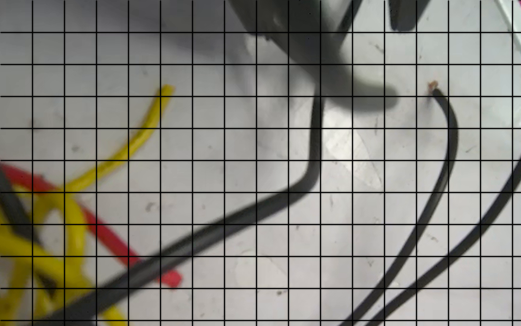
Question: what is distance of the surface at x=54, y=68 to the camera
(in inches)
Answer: I'd say 4.1 inches.

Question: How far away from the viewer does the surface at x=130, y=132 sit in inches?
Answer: 4.2 inches.

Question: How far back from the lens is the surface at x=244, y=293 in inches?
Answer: 4.5 inches or so.

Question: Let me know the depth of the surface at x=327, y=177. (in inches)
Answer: Depth: 4.9 inches.

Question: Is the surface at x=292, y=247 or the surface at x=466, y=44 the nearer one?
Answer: Closer: the surface at x=292, y=247

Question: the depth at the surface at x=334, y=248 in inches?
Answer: Close to 4.9 inches.

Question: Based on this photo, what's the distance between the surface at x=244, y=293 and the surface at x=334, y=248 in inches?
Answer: They're about 1.2 inches apart.

